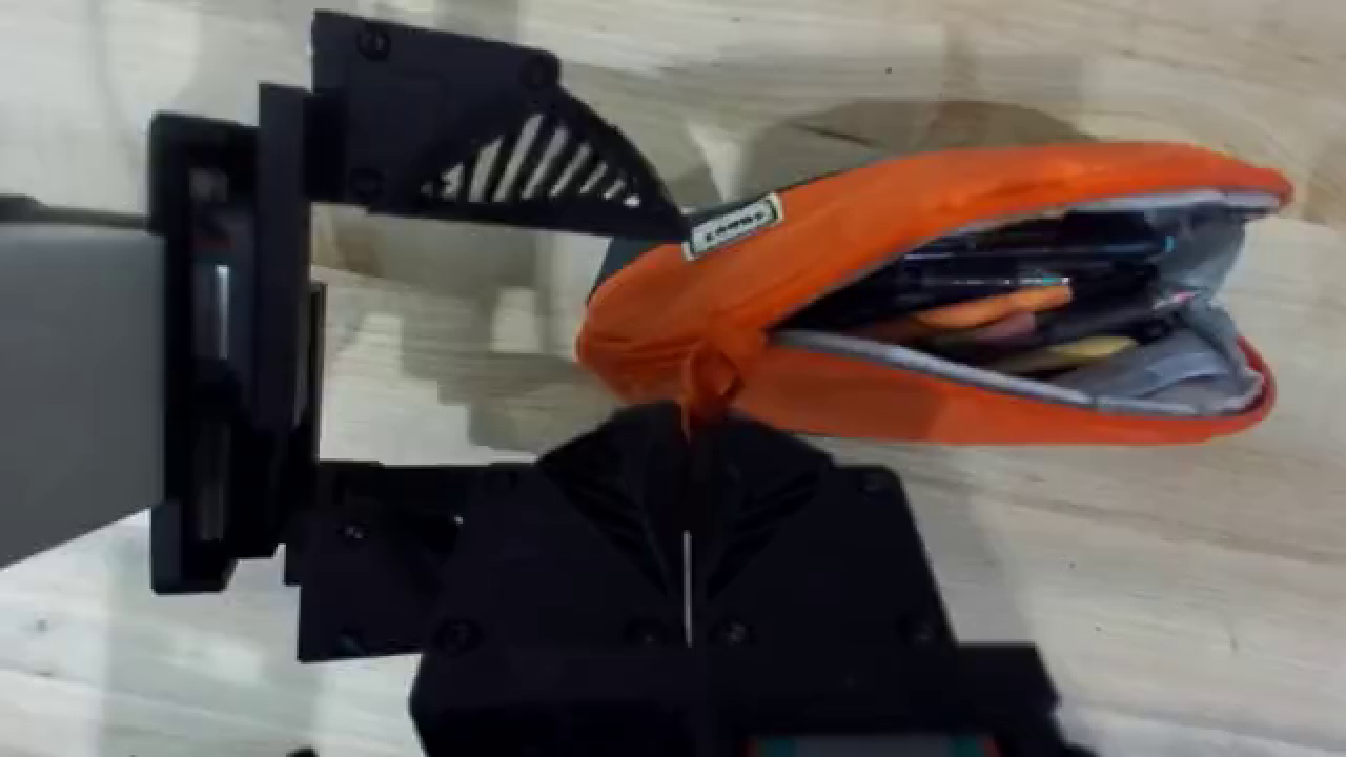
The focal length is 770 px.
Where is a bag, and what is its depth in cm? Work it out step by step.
Position in the image: (695, 335)
Edge pixels: (933, 154), (933, 440)
Apparent size = 440 - 154 = 286 px
Actual size ≈ 8.8 cm
Depth = focal length · actual size / apparent size = 770 · 8.8 / 286 = 23.7 cm
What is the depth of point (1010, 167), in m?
0.216
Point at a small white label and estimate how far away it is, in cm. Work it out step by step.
Position in the image: (718, 232)
Edge pixels: (685, 246), (782, 205)
Apparent size = √((782 - 685)² + (246 - 205)²) = 105 px
Actual size ≈ 3.2 cm
Depth = focal length · actual size / apparent size = 770 · 3.2 / 105 = 23.5 cm
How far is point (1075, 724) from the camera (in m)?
0.355
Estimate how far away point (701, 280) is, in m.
0.229
